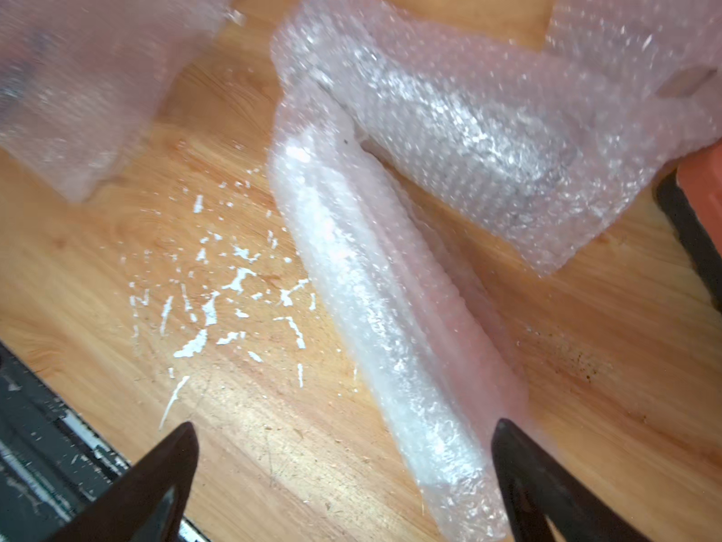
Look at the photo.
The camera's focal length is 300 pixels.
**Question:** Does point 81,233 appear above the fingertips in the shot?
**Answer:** yes

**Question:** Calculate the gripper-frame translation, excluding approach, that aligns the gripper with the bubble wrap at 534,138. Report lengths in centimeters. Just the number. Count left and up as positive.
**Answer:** [-11, +7]

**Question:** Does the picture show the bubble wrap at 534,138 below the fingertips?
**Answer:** no

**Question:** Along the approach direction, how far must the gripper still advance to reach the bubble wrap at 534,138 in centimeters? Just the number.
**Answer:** 13

